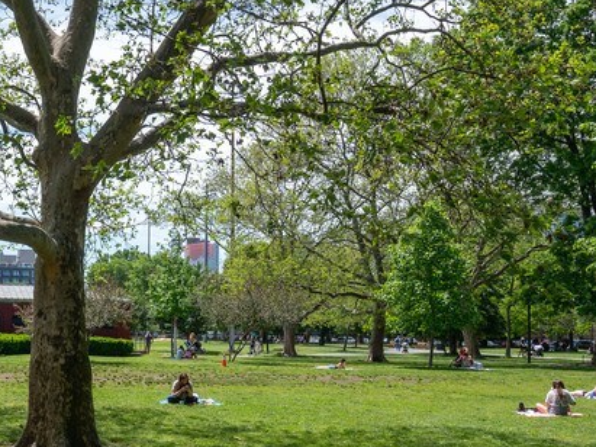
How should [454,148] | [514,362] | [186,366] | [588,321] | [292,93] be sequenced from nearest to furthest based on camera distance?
1. [292,93]
2. [454,148]
3. [186,366]
4. [514,362]
5. [588,321]

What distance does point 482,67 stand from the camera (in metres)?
11.0

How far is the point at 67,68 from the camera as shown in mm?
12044

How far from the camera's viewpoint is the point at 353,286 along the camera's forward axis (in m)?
44.7

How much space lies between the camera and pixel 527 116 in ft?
33.7

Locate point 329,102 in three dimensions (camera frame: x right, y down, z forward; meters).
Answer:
(0.36, -1.38, 10.39)

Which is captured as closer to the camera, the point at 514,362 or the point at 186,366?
the point at 186,366

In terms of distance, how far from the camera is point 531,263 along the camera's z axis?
42040 mm

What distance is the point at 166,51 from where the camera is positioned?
443 inches

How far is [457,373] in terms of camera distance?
35.7 m

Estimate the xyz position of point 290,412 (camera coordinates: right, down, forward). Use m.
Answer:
(-0.15, 3.91, 18.86)

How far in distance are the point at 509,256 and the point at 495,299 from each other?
4871 centimetres

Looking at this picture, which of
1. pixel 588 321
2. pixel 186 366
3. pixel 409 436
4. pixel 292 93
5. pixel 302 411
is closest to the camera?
pixel 292 93

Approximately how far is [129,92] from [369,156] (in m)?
3.05

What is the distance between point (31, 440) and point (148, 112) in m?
4.46

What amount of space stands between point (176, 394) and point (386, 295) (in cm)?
1992

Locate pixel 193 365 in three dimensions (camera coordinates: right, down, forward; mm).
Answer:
(-4486, 6069, 39092)

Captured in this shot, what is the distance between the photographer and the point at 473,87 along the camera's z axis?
35.4 feet

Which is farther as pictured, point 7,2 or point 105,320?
point 105,320

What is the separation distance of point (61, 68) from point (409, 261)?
27239 mm

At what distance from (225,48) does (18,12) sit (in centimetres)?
331

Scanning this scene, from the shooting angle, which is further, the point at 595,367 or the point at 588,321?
the point at 588,321

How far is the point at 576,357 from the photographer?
2539 inches
